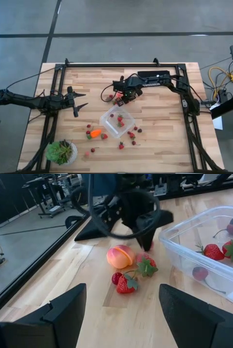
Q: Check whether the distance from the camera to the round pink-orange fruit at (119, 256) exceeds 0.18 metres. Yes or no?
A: yes
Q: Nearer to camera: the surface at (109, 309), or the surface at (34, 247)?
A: surface at (109, 309)
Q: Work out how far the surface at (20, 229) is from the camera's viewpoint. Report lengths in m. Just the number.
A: 3.74
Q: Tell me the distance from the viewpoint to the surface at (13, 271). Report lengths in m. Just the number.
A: 2.23
